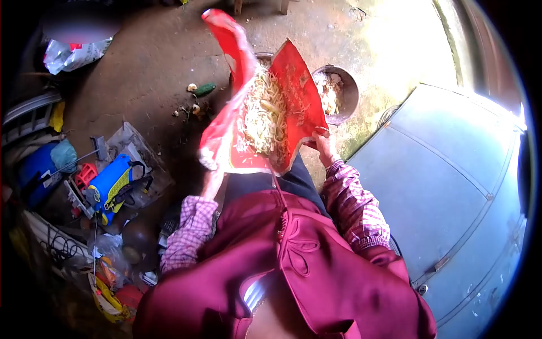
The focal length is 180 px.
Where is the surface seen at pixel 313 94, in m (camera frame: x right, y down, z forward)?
(0.167, -0.270, 0.529)

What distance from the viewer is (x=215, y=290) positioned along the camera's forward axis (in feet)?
0.538

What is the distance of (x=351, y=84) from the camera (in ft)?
2.508

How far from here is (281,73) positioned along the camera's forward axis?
0.728 m

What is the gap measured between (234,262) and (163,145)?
119.7 cm

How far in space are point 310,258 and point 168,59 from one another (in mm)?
1210

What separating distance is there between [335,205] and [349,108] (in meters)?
0.706

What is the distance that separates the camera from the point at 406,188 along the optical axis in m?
0.643

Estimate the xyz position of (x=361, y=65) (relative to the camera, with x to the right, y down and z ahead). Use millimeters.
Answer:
(632, -709, 849)

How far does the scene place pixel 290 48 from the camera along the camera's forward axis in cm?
59.3

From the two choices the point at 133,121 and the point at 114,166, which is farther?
the point at 133,121

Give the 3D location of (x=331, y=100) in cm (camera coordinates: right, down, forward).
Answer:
(39.4, -43.6, 91.3)

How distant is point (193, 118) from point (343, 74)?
93.8cm

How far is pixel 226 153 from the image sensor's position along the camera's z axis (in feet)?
1.769

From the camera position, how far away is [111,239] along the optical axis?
0.926 metres

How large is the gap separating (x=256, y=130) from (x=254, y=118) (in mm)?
66

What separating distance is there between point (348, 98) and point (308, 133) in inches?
22.65

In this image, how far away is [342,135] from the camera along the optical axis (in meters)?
1.117

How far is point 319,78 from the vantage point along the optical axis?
2.751 feet
